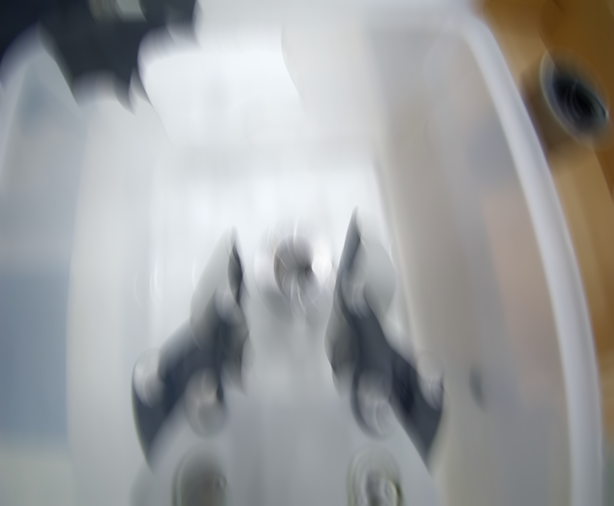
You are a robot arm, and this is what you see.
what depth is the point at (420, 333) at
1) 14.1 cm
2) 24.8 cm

1

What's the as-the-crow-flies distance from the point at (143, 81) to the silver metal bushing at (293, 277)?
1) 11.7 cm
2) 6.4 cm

1

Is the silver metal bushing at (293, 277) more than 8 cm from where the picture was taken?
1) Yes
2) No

1

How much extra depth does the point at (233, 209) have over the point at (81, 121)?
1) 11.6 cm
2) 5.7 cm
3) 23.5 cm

2

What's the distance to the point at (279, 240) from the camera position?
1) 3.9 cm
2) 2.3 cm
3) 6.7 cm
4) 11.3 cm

4

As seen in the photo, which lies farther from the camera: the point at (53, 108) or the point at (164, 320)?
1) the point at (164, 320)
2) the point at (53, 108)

1

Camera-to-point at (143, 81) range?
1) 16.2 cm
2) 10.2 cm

2

